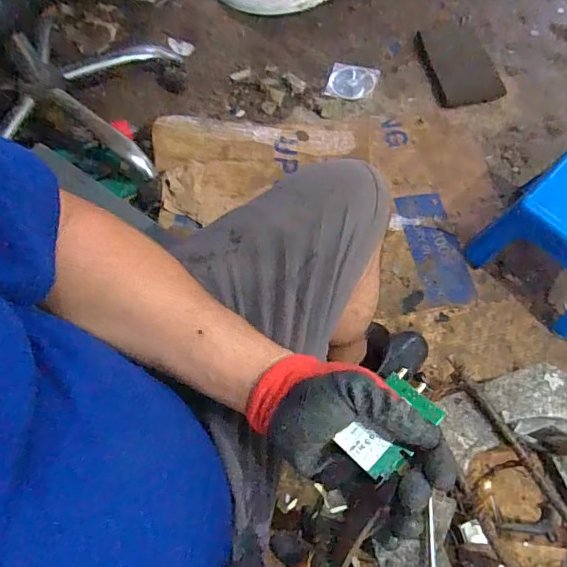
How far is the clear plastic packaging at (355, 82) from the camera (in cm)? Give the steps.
Endpoints: (327, 79), (376, 87)
Actual span ≈ 13.2 cm
Span in the image = √((376 − 327)² + (87 − 79)²) = 50 px
Focal length ≈ 470 px
Distance = focal length × actual span / span in the image = 470 × 13.2 / 50 = 124.1 cm
